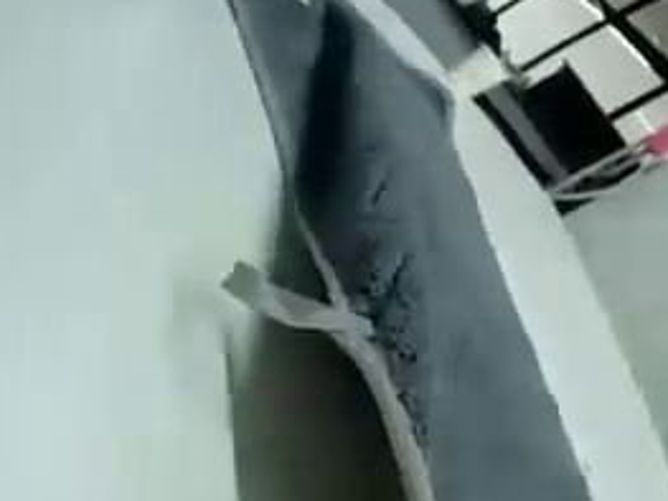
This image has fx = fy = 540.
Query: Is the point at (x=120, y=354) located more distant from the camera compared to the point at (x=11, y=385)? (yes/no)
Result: Yes
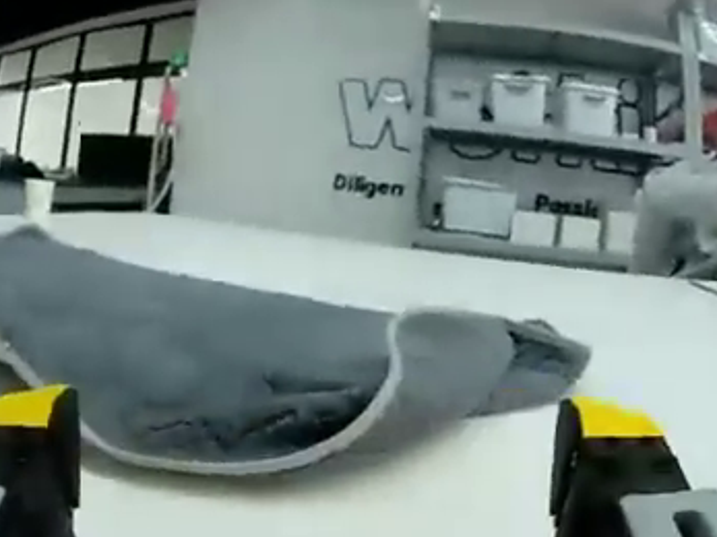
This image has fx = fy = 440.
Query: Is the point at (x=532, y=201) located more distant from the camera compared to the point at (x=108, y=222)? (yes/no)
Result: Yes
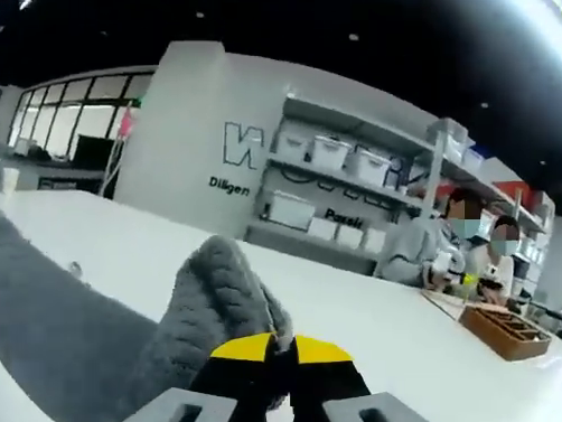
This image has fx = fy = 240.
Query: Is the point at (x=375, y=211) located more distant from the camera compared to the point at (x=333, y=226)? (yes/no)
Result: Yes
